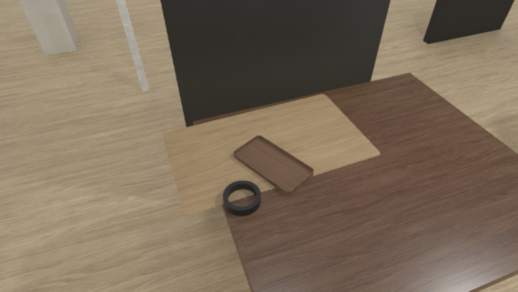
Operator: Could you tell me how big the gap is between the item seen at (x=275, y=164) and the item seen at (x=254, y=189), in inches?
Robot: 1.7
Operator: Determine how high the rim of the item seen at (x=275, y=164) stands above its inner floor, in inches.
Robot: 0.5
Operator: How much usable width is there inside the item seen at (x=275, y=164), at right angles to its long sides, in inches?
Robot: 4.4
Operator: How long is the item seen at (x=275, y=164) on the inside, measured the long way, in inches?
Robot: 8.7
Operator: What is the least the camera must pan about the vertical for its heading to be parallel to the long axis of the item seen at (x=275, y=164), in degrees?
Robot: 45
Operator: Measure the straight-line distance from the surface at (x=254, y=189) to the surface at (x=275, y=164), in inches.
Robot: 5.0
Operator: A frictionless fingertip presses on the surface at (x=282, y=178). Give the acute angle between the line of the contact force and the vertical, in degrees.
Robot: 0
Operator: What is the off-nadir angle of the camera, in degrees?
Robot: 47
